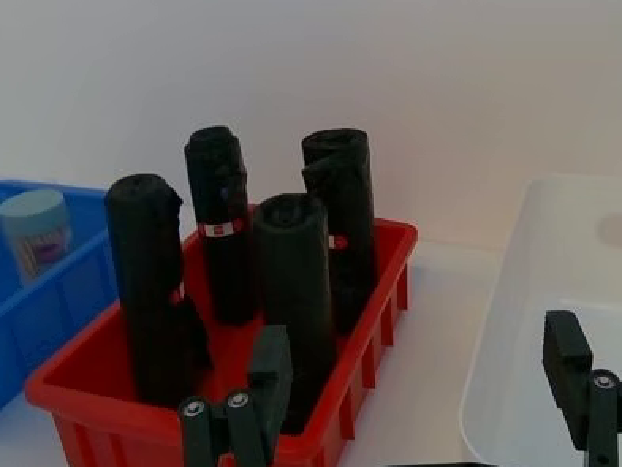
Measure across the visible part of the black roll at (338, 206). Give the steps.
True size ≈ 15.7 cm
Edge pixels: (334, 130), (346, 333)
Size in the image = √((346 - 334)² + (333 - 130)²) = 203 px
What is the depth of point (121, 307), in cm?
41.6
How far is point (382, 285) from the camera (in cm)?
44.2
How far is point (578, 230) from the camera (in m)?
0.50
